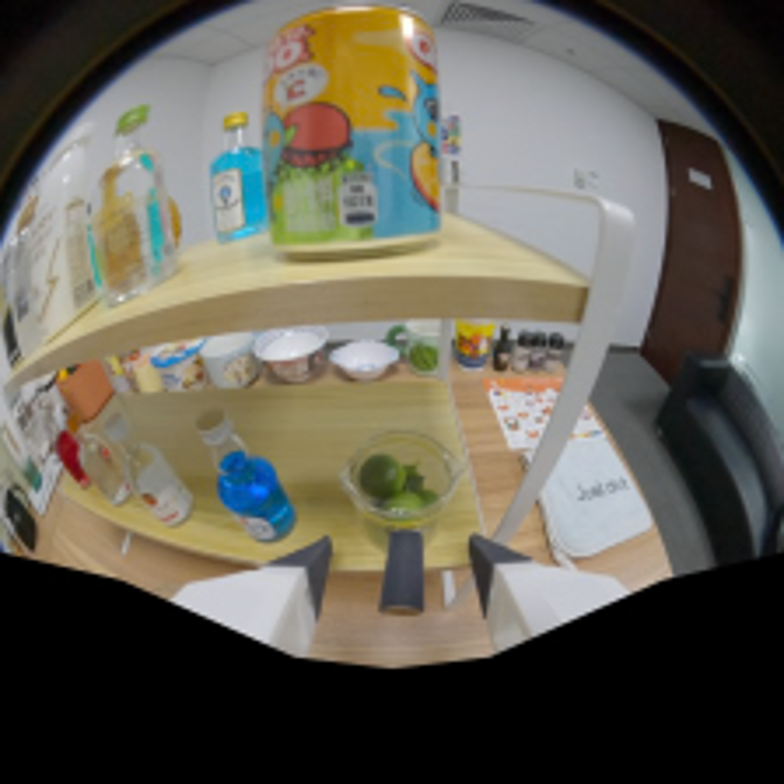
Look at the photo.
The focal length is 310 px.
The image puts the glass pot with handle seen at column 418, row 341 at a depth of 554 mm.
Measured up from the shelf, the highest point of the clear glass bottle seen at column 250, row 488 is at 97 mm.
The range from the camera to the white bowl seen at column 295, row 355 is 570 mm.
